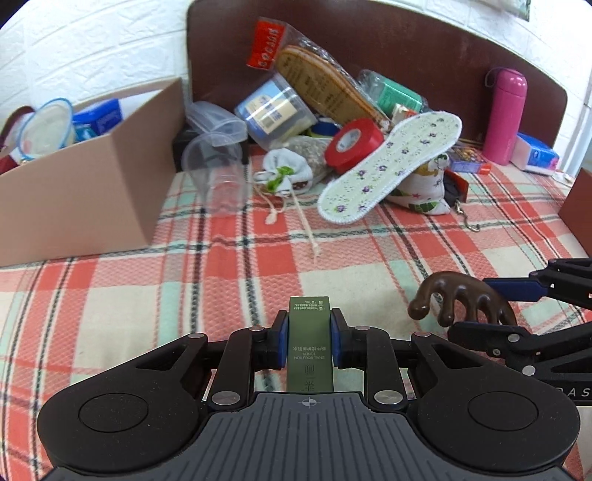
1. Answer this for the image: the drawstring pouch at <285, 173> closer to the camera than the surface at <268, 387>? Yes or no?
no
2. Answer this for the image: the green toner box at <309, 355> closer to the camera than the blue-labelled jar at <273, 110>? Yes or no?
yes
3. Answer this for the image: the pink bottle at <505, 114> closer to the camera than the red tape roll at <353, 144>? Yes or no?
no
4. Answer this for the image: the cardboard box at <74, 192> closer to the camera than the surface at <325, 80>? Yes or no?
yes
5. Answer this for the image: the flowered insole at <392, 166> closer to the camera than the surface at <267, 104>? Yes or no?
yes
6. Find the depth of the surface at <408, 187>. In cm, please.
roughly 26.3 cm
